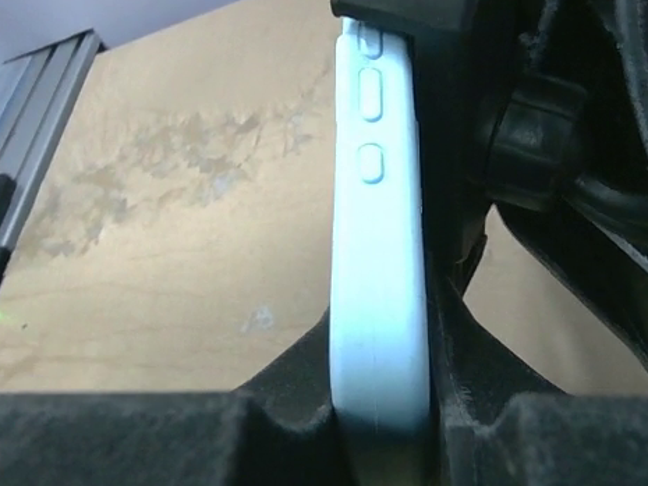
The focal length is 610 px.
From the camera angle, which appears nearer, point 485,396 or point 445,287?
point 485,396

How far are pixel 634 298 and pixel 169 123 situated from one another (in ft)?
1.219

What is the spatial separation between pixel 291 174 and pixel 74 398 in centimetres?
31.9

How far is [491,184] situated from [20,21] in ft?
1.943

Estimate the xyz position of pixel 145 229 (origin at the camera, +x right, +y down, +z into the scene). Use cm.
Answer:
(-10.4, -0.9, 37.7)

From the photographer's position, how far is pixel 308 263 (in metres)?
0.305

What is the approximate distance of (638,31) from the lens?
0.089m

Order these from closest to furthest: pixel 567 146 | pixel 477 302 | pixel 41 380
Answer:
pixel 567 146
pixel 477 302
pixel 41 380

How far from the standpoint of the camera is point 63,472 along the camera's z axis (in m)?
0.035

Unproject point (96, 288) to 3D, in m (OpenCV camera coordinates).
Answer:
(-0.126, 0.025, 0.361)

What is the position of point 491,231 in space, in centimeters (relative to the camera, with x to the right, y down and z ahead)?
(7.6, -0.5, 26.9)

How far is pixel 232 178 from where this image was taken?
14.65 inches

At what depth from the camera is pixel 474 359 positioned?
87mm

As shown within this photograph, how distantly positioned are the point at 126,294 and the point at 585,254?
0.887ft

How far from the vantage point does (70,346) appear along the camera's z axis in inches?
13.40

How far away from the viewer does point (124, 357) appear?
31.8 cm

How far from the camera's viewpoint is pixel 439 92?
0.099 meters

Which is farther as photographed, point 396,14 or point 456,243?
point 456,243

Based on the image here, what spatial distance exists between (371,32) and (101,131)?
0.417 meters

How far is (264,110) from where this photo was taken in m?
0.403

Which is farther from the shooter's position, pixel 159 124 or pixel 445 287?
pixel 159 124

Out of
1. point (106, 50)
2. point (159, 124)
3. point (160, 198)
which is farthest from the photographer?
point (106, 50)

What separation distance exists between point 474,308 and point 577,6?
0.165 metres
